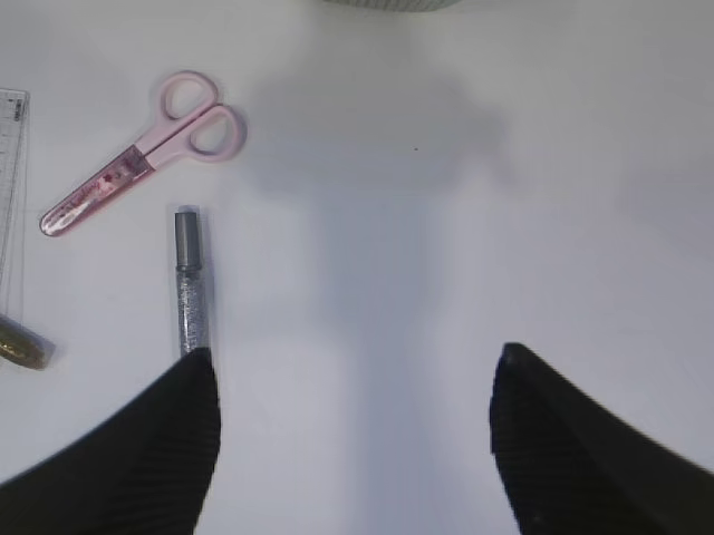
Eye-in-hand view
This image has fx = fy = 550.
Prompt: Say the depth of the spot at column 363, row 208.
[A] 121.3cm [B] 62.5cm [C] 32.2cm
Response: C

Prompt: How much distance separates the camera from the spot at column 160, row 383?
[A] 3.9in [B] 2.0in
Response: A

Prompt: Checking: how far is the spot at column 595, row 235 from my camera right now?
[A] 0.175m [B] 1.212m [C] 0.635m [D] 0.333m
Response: D

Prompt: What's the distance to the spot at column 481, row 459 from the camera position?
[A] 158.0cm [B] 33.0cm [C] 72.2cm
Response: B

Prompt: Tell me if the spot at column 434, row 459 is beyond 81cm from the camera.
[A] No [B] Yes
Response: A

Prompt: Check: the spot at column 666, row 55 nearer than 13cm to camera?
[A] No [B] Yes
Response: A

